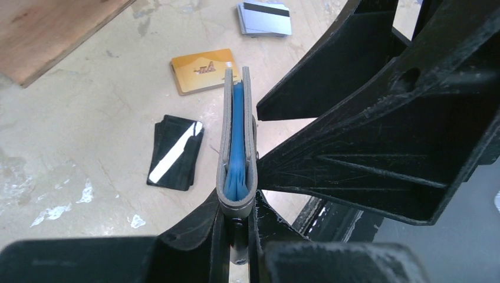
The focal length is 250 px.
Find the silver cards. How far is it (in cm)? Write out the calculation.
Pixel: (265, 17)
Endpoints: (238, 18), (290, 19)
Span in the image = √((290 − 238)² + (19 − 18)²) = 52 px
Real span ≈ 9.4 cm
Distance = focal length × real span / span in the image = 250 × 9.4 / 52 = 45.2 cm
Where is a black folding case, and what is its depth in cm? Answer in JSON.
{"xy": [176, 152], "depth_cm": 34.5}
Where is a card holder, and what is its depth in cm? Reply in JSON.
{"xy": [227, 112], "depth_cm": 11.1}
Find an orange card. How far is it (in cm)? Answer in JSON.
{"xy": [203, 71], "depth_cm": 38.0}
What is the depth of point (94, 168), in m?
0.32
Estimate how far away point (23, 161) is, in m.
0.30
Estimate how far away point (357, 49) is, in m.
0.14
